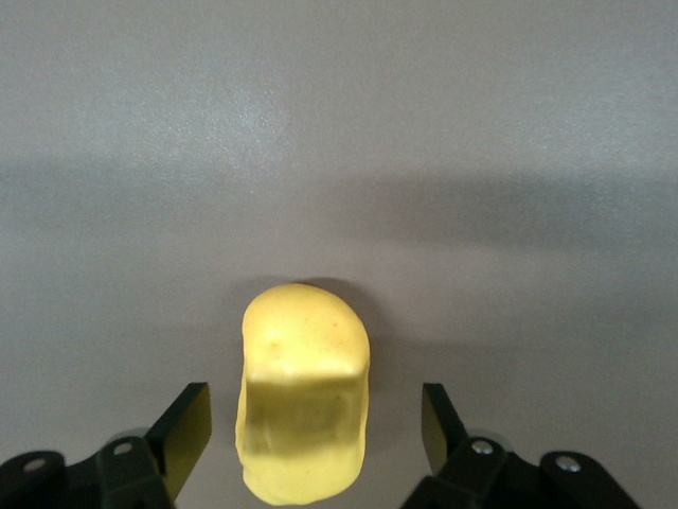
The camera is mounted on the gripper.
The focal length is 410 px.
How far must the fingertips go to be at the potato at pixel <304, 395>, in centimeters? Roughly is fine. 2 cm.
